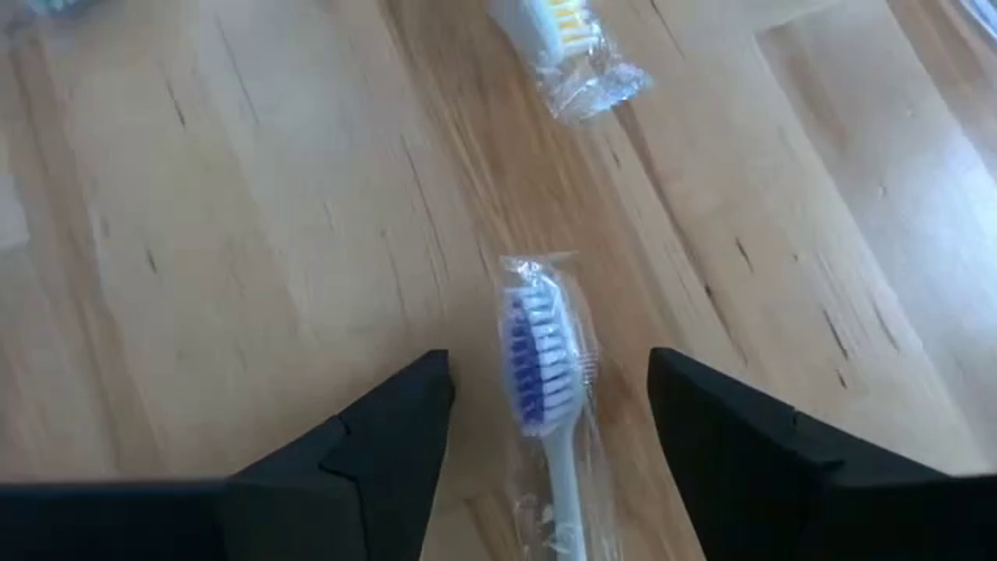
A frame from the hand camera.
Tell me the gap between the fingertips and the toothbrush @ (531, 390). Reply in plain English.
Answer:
The separation between the fingertips and the toothbrush @ (531, 390) measures 2 cm.
